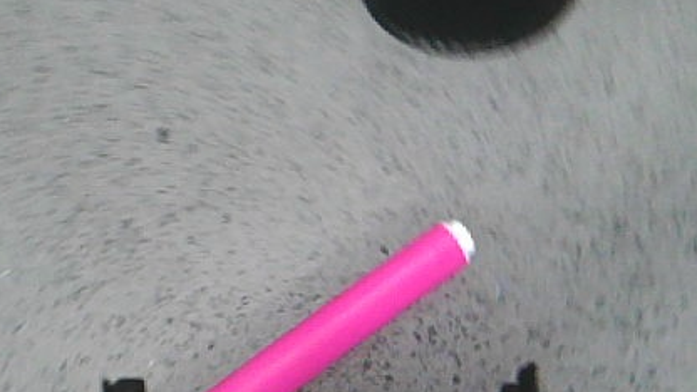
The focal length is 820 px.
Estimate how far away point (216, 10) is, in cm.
31.6
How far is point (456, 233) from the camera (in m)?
0.246
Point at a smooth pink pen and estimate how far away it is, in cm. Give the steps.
Pixel: (439, 253)
Opposite edges: (288, 332), (319, 373)
Apparent size = sqrt((319 - 288)**2 + (373 - 332)**2) = 51 px
True size ~ 1.5 cm
Depth = focal length * true size / apparent size = 820 * 1.5 / 51 = 24.1 cm
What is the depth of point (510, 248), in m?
0.258
